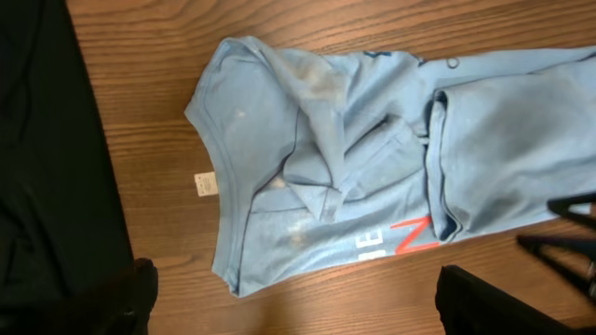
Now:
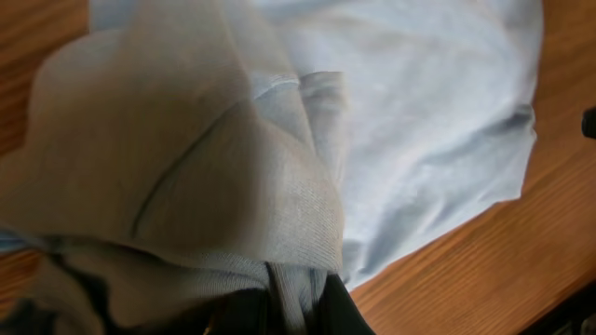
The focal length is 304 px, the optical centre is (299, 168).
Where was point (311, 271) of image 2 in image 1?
moved
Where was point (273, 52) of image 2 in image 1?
[389, 84]
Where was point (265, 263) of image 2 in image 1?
moved
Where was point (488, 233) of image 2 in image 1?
[494, 242]
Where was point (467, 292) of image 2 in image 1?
hidden
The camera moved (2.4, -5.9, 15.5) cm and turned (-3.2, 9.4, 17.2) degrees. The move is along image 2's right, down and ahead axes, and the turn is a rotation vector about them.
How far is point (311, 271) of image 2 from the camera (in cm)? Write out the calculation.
Match in image 1: it moved, so can't triangulate
Estimated depth ≈ 7.9 cm
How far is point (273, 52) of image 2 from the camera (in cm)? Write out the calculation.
Match in image 1: (389, 84)
Lens distortion: small
Without the rotation = (389, 84) rotated by (3.2, -9.4, -17.2) degrees = (308, 53)
Shift in x = 308 − 273 = 35 px
Pixels from centre = 308 − 299 = 9 px
Depth = (focal length × move right − pixels from centre × move ahead) / shift = (304 × 2.4 − 9 × 15.5) / 35 = (729.6 − 139.5) / 35 = 590.1 / 35 = 16.9 cm
